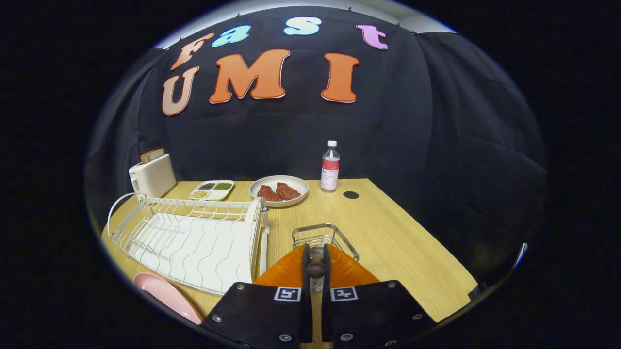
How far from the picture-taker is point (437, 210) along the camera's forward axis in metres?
0.631

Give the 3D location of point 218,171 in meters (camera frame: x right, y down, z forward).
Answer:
(-0.444, -0.051, 0.636)

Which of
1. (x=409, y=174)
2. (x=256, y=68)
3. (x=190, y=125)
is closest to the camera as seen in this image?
(x=256, y=68)

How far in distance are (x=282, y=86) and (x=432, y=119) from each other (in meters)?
0.720

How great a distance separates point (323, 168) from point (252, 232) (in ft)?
1.242

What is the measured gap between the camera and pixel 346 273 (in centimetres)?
8.9

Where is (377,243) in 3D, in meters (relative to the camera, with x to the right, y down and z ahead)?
(0.135, 0.154, 0.297)

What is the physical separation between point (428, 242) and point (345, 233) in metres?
0.209

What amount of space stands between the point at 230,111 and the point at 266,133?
0.661 feet

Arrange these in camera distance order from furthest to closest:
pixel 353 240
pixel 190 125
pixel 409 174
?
pixel 409 174 → pixel 190 125 → pixel 353 240

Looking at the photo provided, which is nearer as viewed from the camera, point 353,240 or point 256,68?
point 353,240

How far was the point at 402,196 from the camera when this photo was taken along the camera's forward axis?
75.6cm

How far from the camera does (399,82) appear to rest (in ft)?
1.758

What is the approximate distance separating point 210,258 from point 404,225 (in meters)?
0.453

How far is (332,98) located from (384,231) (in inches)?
23.07

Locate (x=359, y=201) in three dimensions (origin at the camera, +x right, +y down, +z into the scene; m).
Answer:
(0.142, 0.077, 0.490)

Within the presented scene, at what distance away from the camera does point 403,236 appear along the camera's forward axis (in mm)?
309

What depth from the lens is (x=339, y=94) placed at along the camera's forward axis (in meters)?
0.563

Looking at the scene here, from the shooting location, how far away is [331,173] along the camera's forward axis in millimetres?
520

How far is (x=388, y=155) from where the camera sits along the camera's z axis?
0.697m

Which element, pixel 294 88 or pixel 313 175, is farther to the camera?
pixel 313 175

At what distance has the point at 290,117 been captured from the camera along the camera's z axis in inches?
22.99

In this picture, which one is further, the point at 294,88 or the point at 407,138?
the point at 407,138
